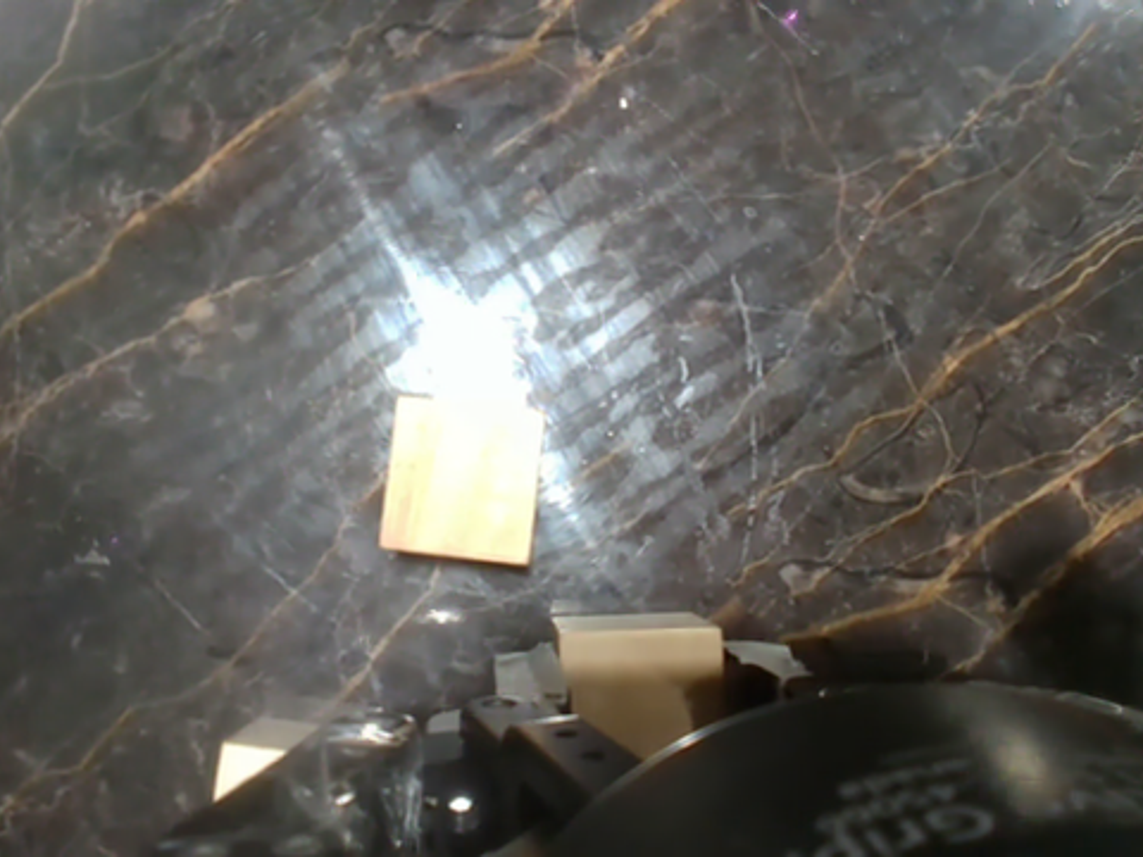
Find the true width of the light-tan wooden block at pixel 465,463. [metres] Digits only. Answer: 0.028
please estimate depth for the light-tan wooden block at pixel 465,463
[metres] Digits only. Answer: 0.206
